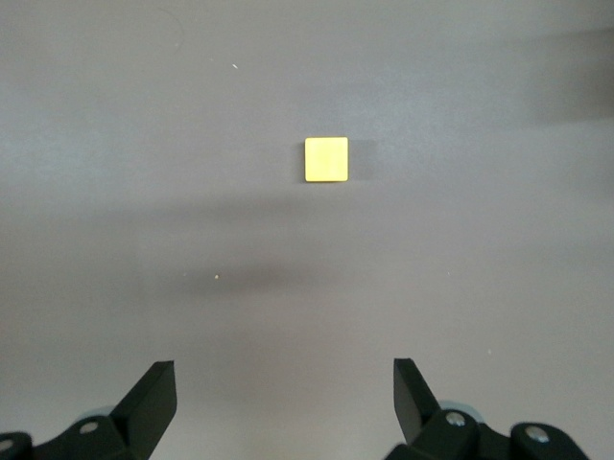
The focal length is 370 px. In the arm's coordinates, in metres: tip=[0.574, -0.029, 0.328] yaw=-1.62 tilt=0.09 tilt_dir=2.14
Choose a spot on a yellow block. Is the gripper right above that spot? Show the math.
Yellow block: at (324, 152)
Spot straight below the gripper: (317, 233)
Error right in the image ≈ 0.011 m
Error up in the image ≈ 0.105 m
Image right, in the arm's axes = (cos(yaw), sin(yaw)) = (cos(-1.62), sin(-1.62)) = (-0.049, -0.999)
Image up, in the arm's axes = (-sin(yaw), cos(yaw)) = (0.999, -0.049)
Move = error right × image right + error up × image up = 0.011 × (-0.049, -0.999) + 0.105 × (0.999, -0.049) = (0.104, -0.016) m
New position = tip + move = (0.574, -0.029) + (0.104, -0.016) = (0.678, -0.045) m
Length of the move = √(0.104² + (-0.016)²) = 0.105 m
Lined up (within 0.02 m)? 0.105 ≥ 0.02, so no
